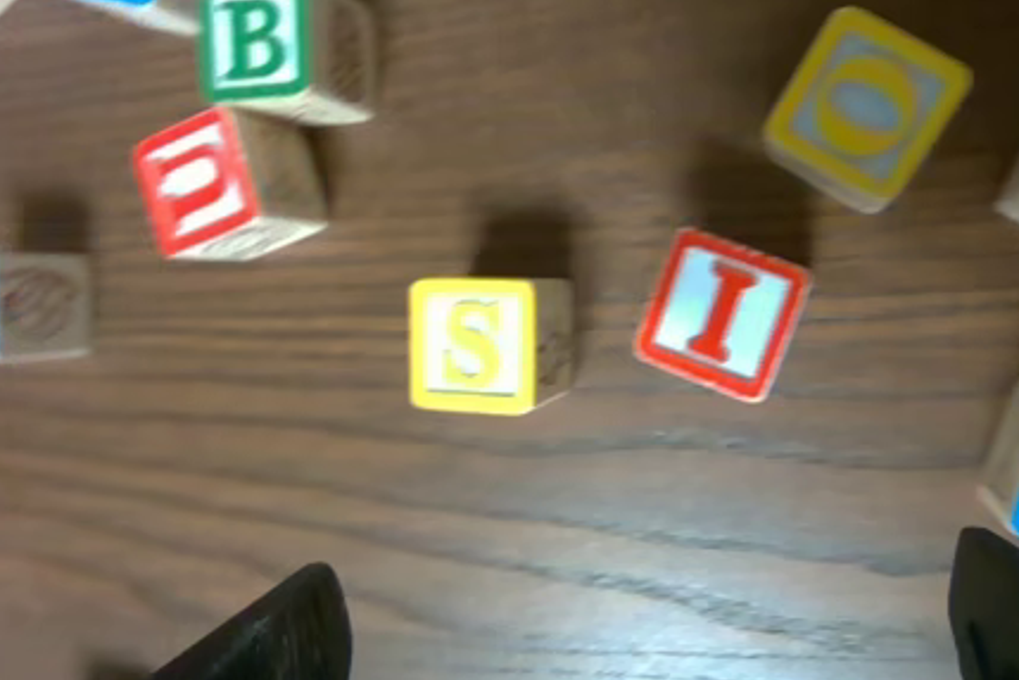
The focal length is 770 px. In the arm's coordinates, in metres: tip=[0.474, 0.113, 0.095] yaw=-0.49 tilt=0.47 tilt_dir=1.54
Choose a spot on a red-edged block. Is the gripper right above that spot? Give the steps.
Red-edged block: at (723, 312)
Spot straight below the gripper: (717, 472)
Gap right in the image ≈ 0.004 m
Gap up in the image ≈ 0.039 m
Image right, in the arm's axes = (cos(yaw), sin(yaw)) = (cos(-0.49), sin(-0.49)) = (0.882, -0.471)
Image up, in the arm's axes = (-sin(yaw), cos(yaw)) = (0.471, 0.882)
Move = gap right · image right + gap up · image up = 0.004 · (0.882, -0.471) + 0.039 · (0.471, 0.882) = (0.022, 0.033) m
Goal = tip + move = (0.474, 0.113) + (0.022, 0.033) = (0.496, 0.146) m
Distance to move = √(0.022² + 0.033²) = 0.040 m
Lined up (within 0.02 m)? 0.040 ≥ 0.02, so no
